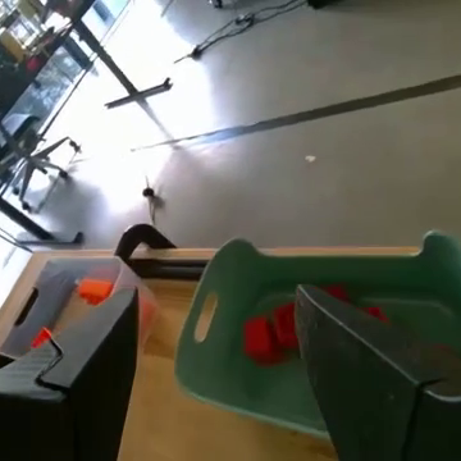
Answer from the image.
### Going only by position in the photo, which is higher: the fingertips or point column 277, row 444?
the fingertips

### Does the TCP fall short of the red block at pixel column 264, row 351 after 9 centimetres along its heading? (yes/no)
yes

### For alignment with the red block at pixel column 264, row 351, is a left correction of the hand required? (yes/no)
no

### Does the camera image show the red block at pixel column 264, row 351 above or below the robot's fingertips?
below

